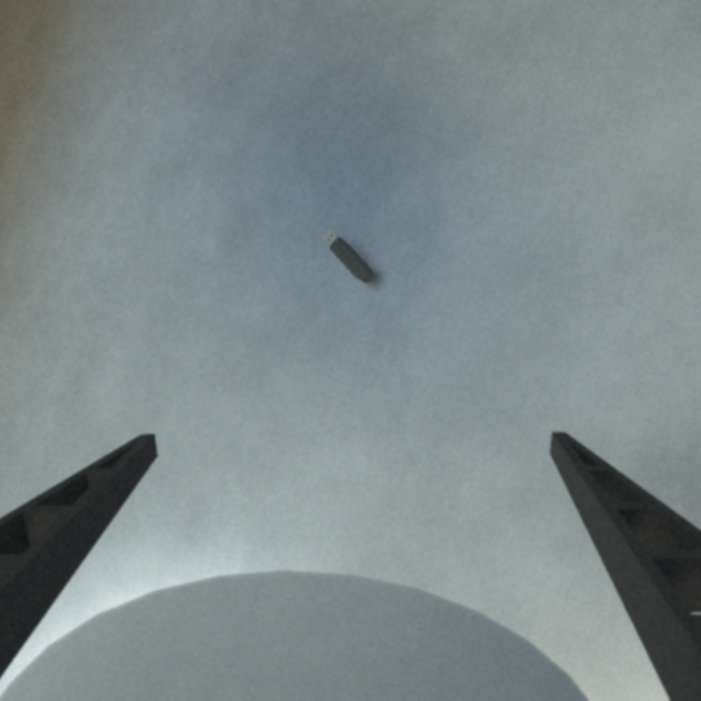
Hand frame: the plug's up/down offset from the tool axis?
0.9 cm up.

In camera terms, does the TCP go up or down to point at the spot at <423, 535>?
Down.

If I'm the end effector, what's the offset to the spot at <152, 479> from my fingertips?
18.5 cm to the left, 17.4 cm down and 27.8 cm forward.

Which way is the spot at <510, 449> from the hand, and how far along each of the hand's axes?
7.9 cm to the right, 8.7 cm down and 16.0 cm forward.

